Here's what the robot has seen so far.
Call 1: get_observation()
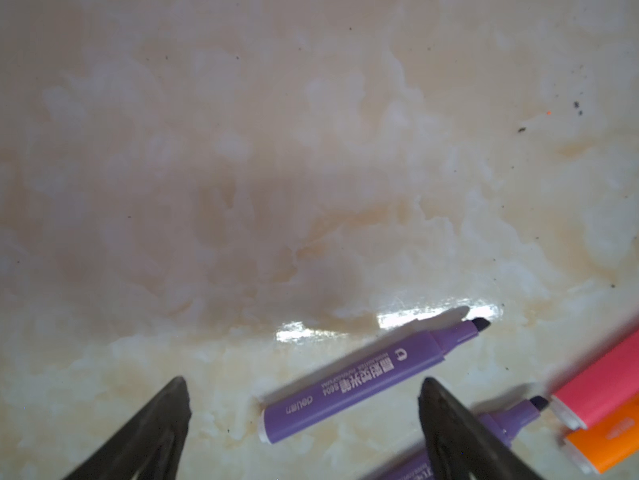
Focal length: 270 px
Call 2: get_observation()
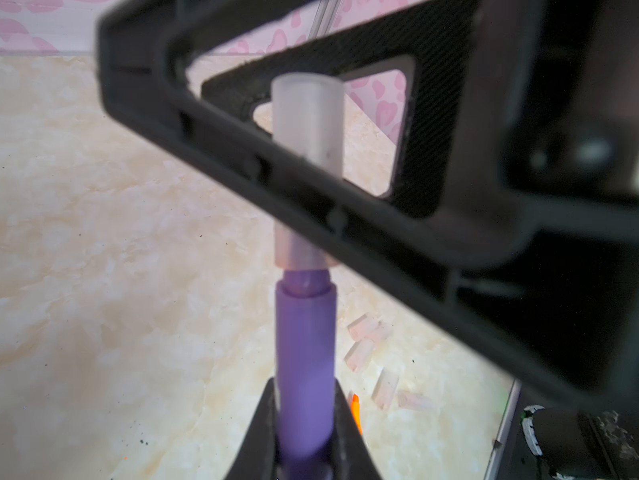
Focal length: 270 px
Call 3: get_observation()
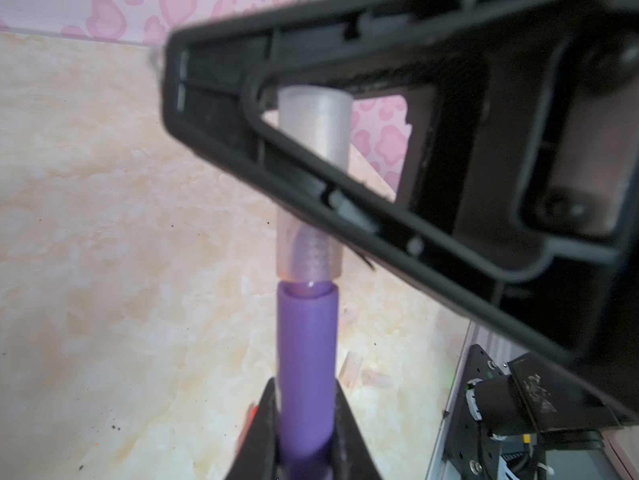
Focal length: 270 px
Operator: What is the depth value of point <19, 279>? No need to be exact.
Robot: Approx. 20 centimeters
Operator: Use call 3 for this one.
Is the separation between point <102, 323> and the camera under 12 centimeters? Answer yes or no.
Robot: No
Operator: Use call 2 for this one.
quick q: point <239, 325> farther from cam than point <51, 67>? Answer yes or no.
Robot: No
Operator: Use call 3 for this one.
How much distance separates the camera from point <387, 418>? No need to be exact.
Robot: Approx. 32 centimeters
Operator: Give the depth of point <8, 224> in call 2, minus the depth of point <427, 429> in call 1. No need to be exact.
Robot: 13 centimeters
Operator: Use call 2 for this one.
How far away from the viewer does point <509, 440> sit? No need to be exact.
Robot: Approx. 34 centimeters
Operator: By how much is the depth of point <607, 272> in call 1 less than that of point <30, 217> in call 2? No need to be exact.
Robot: 9 centimeters
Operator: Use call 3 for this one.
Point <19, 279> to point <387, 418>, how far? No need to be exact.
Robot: Approx. 38 centimeters
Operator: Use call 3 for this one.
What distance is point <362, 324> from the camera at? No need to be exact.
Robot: Approx. 37 centimeters
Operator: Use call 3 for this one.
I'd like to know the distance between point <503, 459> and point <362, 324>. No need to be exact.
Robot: Approx. 25 centimeters
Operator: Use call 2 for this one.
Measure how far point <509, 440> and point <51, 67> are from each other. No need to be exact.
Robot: Approx. 73 centimeters
